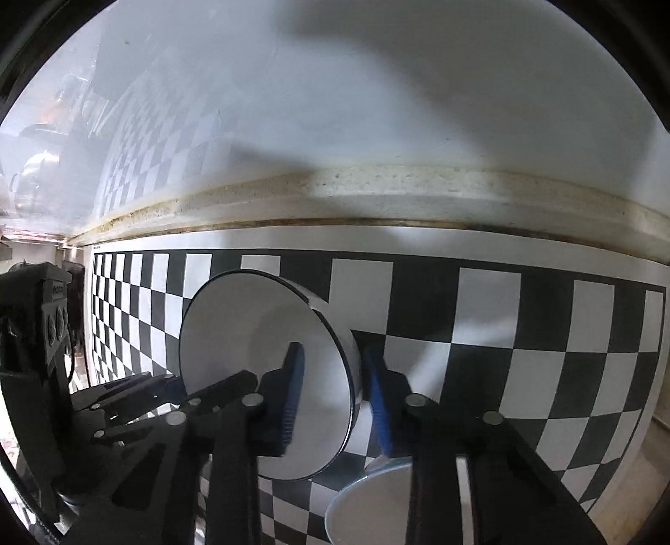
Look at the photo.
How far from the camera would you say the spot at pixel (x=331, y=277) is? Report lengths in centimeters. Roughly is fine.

Roughly 17 cm.

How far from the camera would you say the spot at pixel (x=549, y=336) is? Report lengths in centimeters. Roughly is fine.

Roughly 11 cm.

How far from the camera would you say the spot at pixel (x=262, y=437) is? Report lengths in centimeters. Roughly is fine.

Roughly 7 cm.

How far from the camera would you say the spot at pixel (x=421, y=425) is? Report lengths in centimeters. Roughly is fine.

Roughly 7 cm.

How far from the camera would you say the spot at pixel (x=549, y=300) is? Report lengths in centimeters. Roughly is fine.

Roughly 11 cm.

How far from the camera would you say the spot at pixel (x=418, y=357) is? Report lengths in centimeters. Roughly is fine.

Roughly 14 cm.

